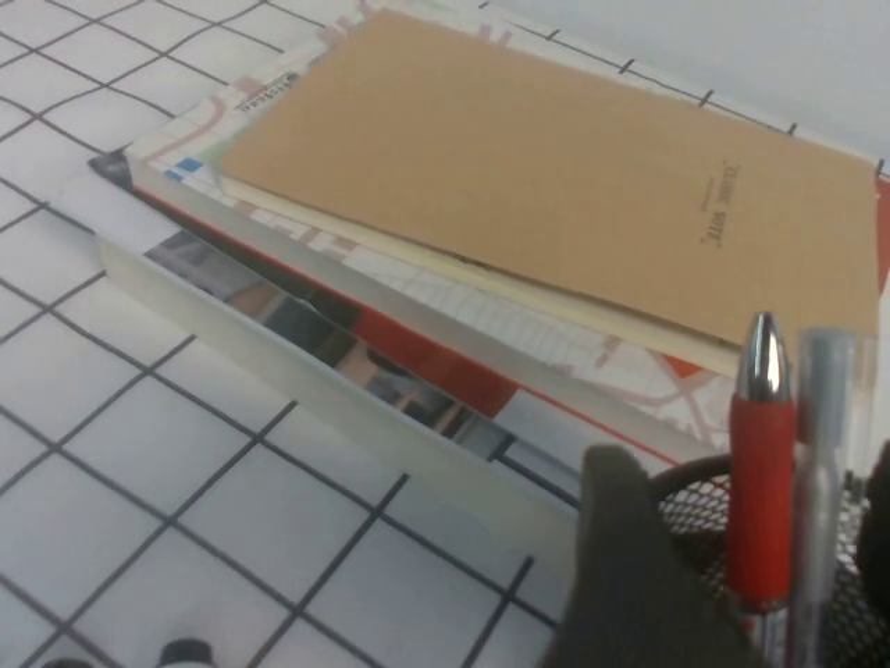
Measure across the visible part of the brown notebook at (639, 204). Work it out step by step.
Real size ≈ 20.8 cm
Edges: (287, 95), (877, 278)
Size in the image = √((877 − 287)² + (278 − 95)²) = 618 px
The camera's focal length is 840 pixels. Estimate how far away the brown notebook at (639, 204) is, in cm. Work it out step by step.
Depth = focal length × real size / size in the image = 840 × 20.8 / 618 = 28.3 cm
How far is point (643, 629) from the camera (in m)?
0.07
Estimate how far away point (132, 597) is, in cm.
23.2
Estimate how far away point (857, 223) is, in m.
0.29
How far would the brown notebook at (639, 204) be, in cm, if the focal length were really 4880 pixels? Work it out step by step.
Depth = focal length × real size / size in the image = 4880 × 20.8 / 618 = 164.2 cm
